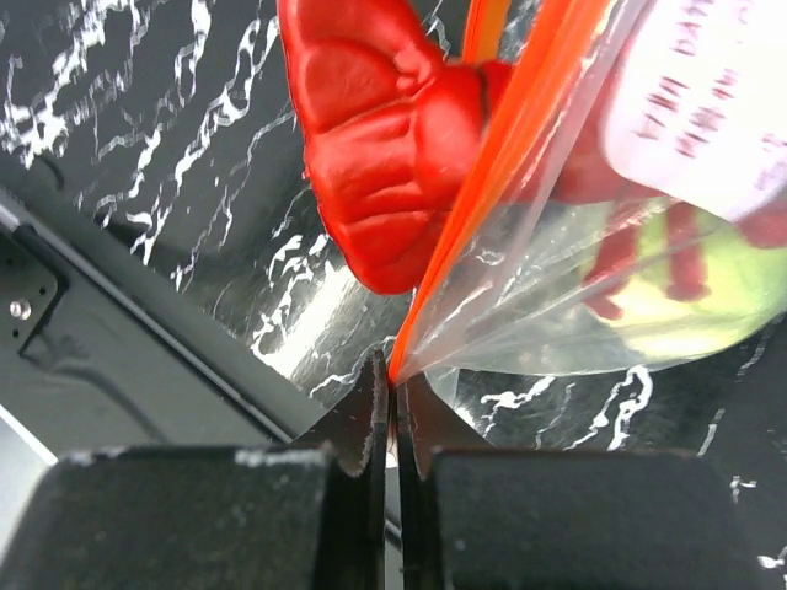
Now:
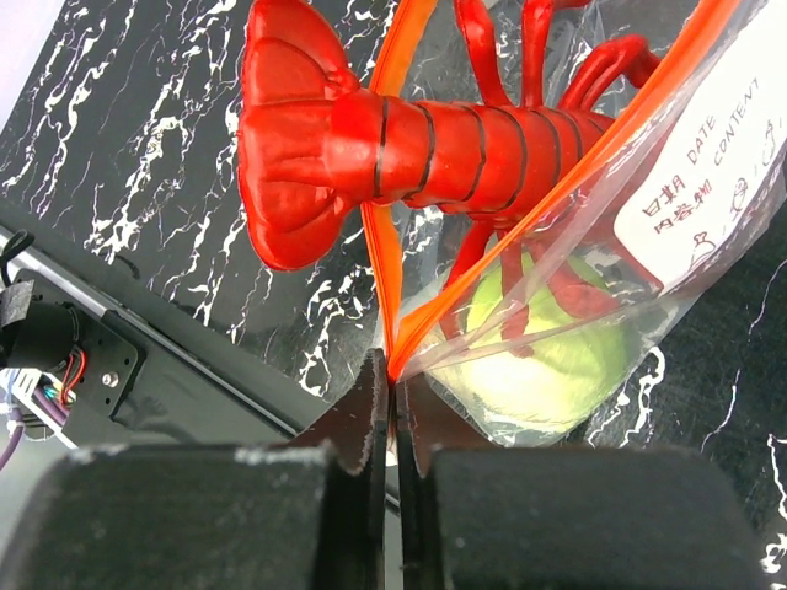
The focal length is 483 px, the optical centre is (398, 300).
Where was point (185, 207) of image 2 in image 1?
[129, 113]
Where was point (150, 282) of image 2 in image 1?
[78, 198]
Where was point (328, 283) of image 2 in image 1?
[298, 240]
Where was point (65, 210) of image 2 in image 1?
out of view
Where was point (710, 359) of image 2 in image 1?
[695, 393]
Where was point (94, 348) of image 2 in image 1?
[2, 268]
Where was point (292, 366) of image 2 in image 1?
[244, 328]
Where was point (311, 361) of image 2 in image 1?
[268, 326]
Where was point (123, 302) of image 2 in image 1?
[42, 217]
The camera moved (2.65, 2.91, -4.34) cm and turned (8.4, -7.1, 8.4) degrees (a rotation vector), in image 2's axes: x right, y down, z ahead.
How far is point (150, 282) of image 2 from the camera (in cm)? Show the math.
Same point in image 1: (78, 198)
Lens distortion: small
Corrected for the turn = (78, 198) rotated by (-8.4, 7.1, -8.4) degrees = (156, 314)
Disparity in y = 314 - 282 = 32 px
Pixels from centre = 314 - 300 = 14 px
Depth = (focal length * move down - pixels from centre * move ahead) / disparity = (483 * 2.91 - 14 * (-4.34)) / 32 = (1405.53 - (-60.76)) / 32 = 1466.29 / 32 = 45.8 cm
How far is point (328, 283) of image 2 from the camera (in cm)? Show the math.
Same point in image 1: (298, 240)
Lens distortion: small
Corrected for the turn = (298, 240) rotated by (-8.4, 7.1, -8.4) degrees = (357, 322)
Disparity in y = 322 - 283 = 39 px
Pixels from centre = 322 - 300 = 22 px
Depth = (focal length * move down - pixels from centre * move ahead) / disparity = (483 * 2.91 - 22 * (-4.34)) / 39 = (1405.53 - (-95.48)) / 39 = 1501.01 / 39 = 38.5 cm
